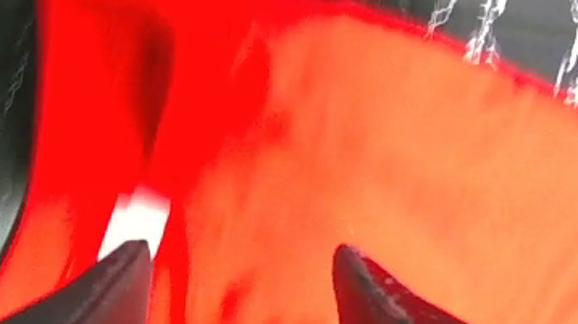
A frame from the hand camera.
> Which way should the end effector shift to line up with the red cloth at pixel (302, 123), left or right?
right
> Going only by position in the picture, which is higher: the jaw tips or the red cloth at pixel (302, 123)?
the red cloth at pixel (302, 123)
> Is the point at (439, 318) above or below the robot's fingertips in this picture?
below
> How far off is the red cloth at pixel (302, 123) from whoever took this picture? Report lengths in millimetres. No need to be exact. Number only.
188
